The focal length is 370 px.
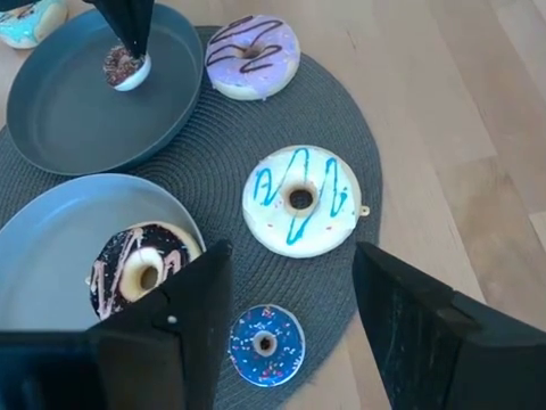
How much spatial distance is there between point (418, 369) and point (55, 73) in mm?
426

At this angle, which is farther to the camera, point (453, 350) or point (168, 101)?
point (168, 101)

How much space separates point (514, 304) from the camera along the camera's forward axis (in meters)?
0.24

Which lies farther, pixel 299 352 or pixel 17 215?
pixel 17 215

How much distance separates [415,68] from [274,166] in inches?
6.17

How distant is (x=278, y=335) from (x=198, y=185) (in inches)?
5.39

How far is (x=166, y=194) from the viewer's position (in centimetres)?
27.7

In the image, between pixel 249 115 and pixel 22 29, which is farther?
pixel 22 29

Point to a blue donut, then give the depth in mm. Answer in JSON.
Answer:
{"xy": [264, 343], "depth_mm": 235}

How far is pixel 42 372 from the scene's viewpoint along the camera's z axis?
0.03 meters

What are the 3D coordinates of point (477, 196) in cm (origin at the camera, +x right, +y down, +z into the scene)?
(14.6, -0.6, 26.7)

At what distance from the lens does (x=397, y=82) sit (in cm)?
31.2

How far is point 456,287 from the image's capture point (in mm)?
246

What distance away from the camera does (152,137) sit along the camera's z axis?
1.059ft

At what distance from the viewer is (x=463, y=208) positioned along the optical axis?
0.27m

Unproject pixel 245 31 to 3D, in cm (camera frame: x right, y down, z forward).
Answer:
(-2.4, -15.1, 31.9)

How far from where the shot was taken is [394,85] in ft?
1.02

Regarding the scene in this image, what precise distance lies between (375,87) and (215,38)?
145 mm
